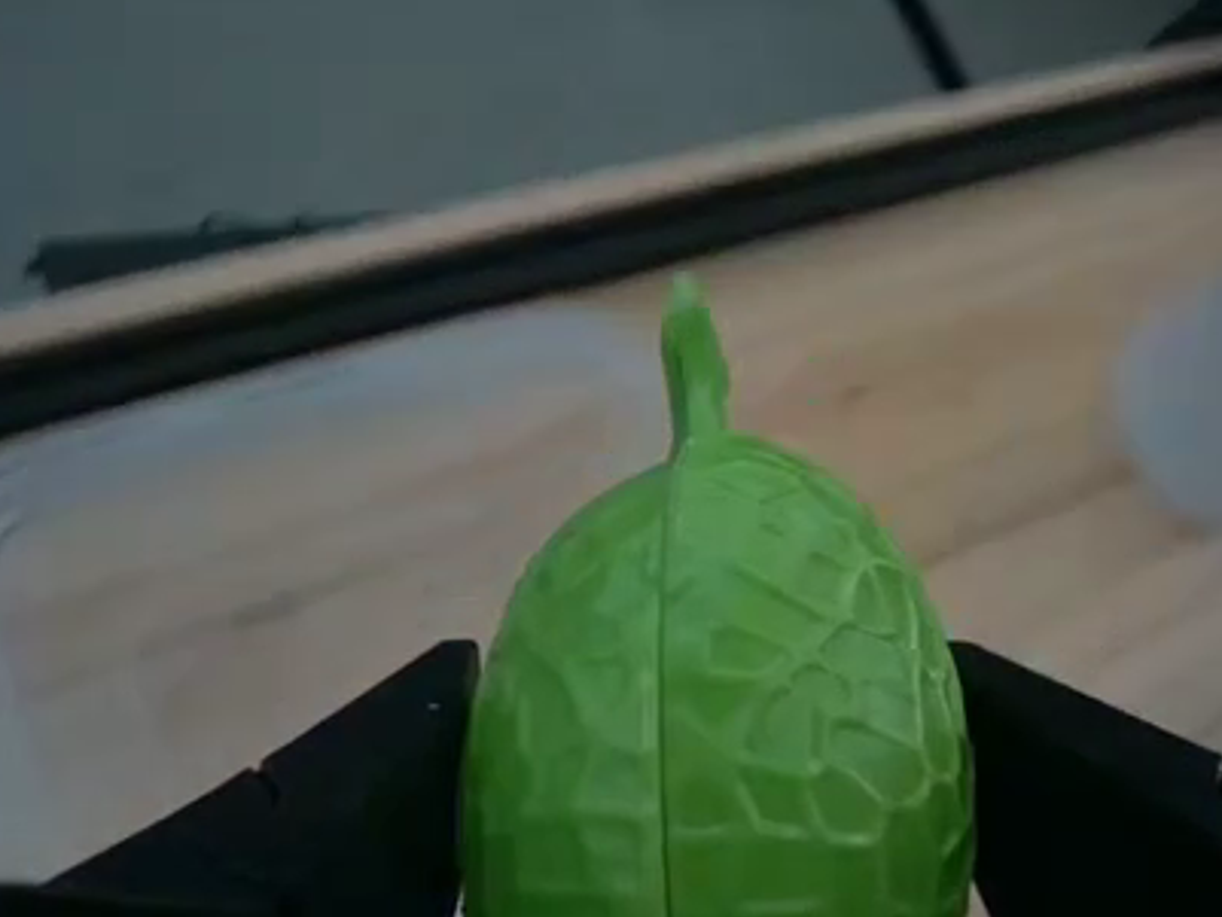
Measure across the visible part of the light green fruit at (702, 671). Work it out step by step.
Physical size ≈ 4.1 cm
Opposite edges: (486, 671), (952, 671)
Apparent size = 952 − 486 = 466 px
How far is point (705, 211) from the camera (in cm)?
34.1
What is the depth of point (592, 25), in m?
1.405
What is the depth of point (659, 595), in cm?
8.2
